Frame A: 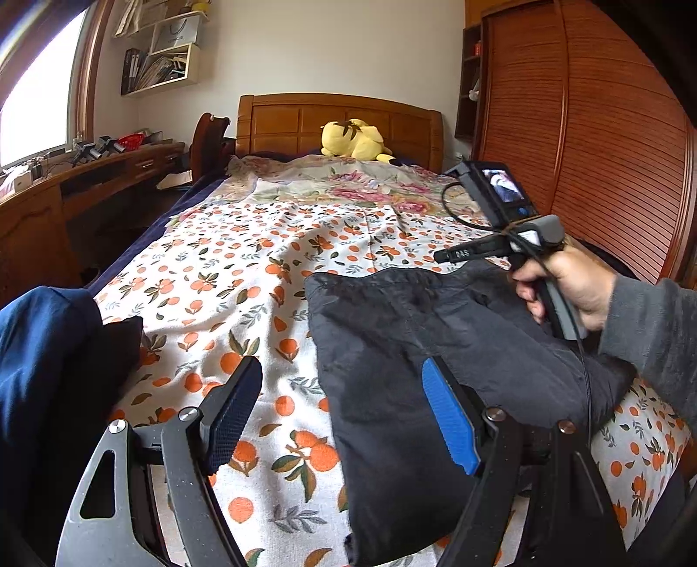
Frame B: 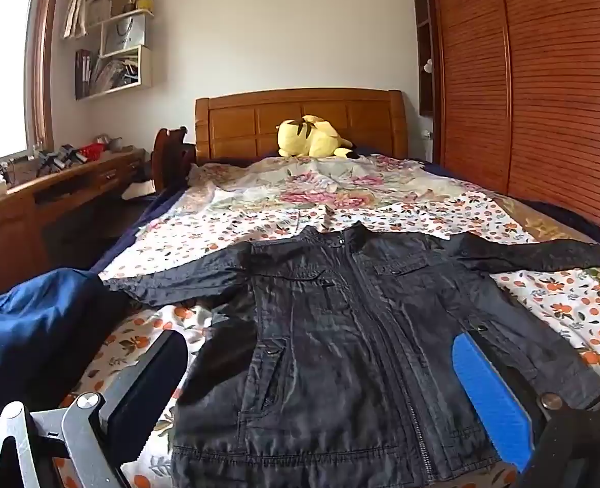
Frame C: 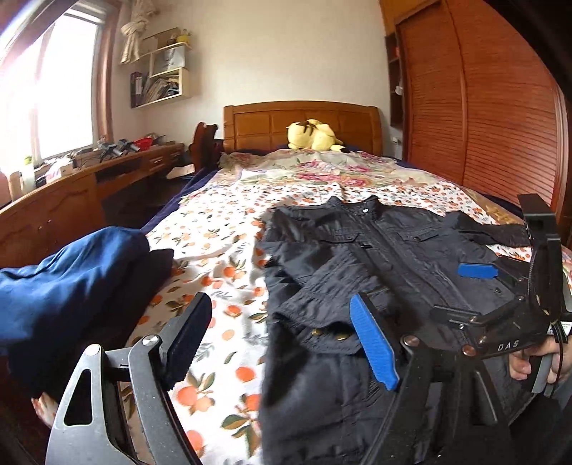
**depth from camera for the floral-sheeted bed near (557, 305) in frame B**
412 millimetres

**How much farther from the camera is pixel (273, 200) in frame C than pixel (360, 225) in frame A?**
115 millimetres

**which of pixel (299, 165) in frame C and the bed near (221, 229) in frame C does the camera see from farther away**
pixel (299, 165) in frame C

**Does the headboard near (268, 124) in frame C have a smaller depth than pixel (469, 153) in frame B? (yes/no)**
no

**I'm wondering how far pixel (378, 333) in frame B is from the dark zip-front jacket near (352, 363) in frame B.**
84 millimetres

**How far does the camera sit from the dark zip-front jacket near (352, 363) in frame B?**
333 millimetres

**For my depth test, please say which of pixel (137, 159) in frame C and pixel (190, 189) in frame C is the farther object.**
pixel (137, 159) in frame C

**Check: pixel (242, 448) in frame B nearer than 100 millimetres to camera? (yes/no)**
no

